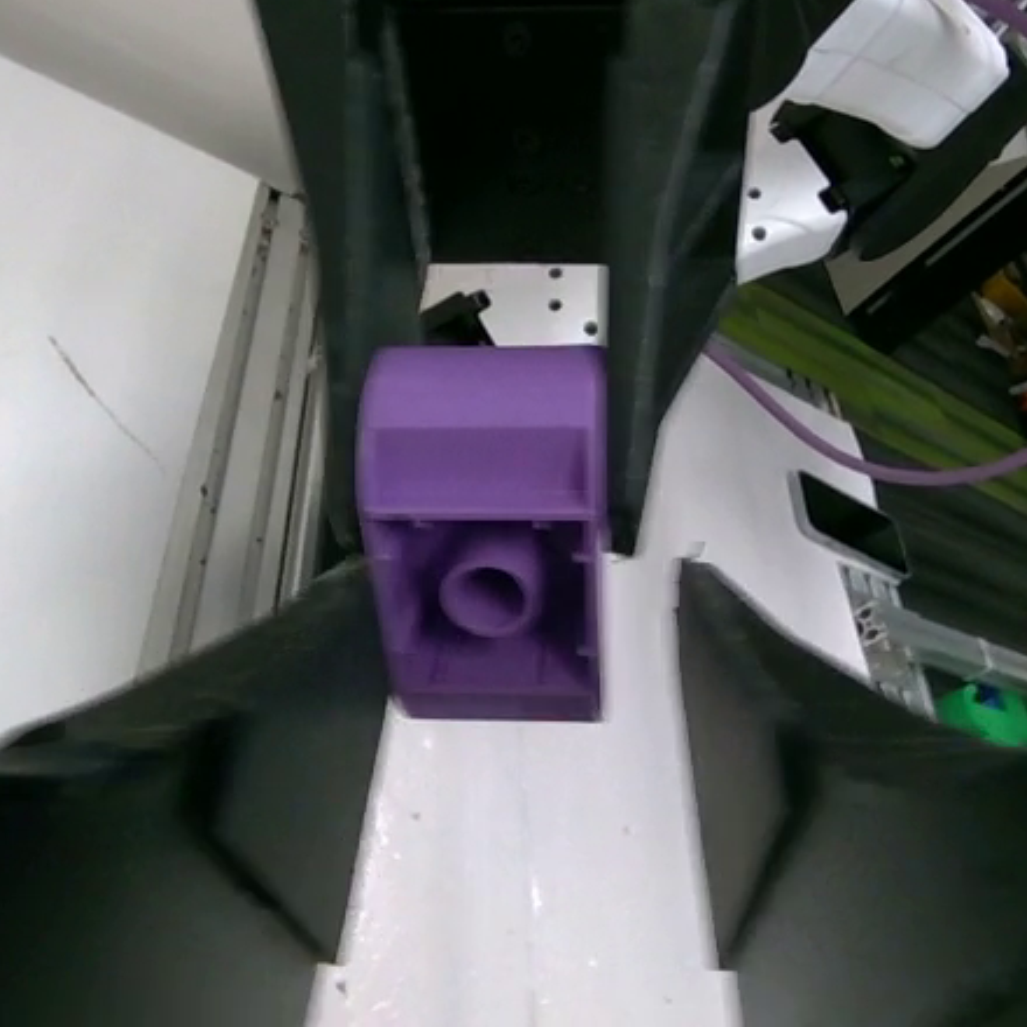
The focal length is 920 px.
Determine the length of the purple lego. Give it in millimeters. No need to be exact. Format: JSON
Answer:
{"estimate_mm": 56}
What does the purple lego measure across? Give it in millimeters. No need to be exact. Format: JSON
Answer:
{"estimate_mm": 32}
